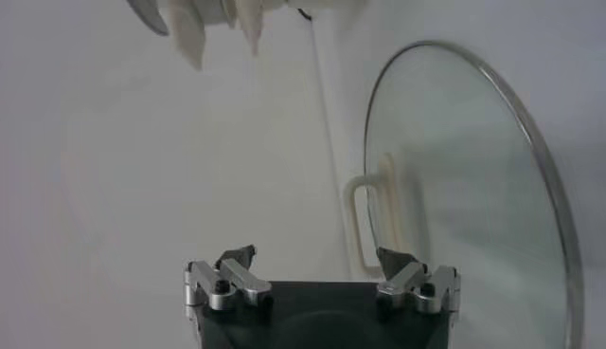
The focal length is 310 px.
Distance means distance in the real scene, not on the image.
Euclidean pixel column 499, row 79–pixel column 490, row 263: 4.7 in
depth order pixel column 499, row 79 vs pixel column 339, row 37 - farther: pixel column 339, row 37
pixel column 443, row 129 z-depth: 9.2 in
